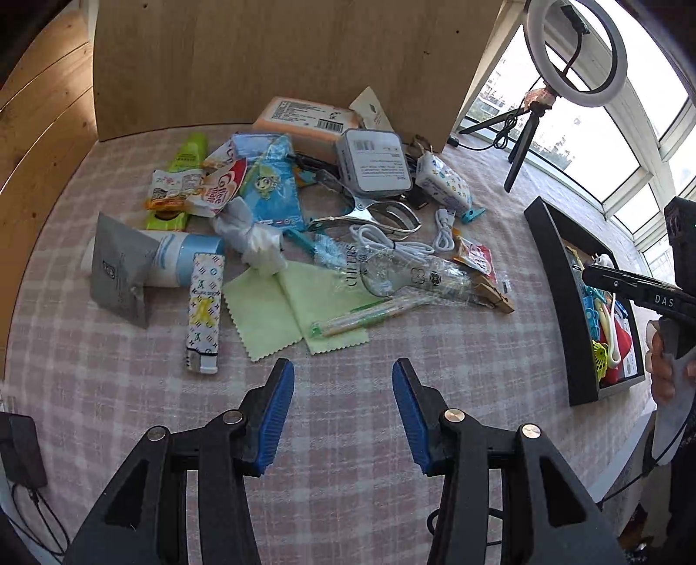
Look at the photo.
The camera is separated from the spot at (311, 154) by 25.3 centimeters.
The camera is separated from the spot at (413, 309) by 22.9 centimeters.
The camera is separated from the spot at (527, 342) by 24.9 centimeters.
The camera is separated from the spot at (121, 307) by 15.2 centimeters.
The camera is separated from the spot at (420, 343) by 21.6 centimeters.
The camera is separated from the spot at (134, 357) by 15.1 centimeters.
